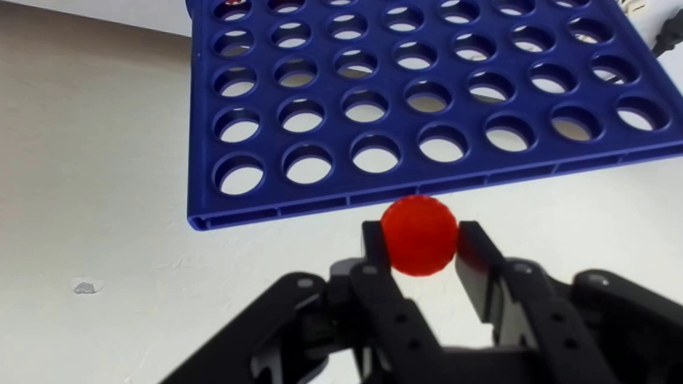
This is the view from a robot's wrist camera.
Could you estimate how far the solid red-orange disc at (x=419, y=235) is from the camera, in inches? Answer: 6 inches
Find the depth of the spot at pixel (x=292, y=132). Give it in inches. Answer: 9 inches
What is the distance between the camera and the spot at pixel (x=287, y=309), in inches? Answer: 4 inches
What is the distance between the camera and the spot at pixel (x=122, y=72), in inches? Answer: 16 inches
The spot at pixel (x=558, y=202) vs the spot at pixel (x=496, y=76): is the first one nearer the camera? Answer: no
